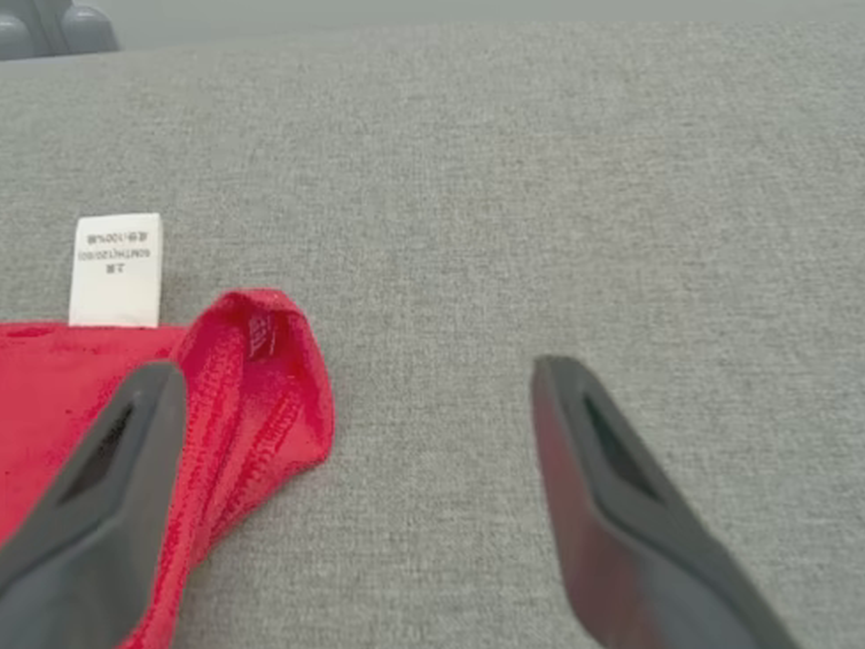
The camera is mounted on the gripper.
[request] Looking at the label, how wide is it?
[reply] About 2.6 cm.
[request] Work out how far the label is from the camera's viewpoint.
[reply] 25.9 cm from the camera.
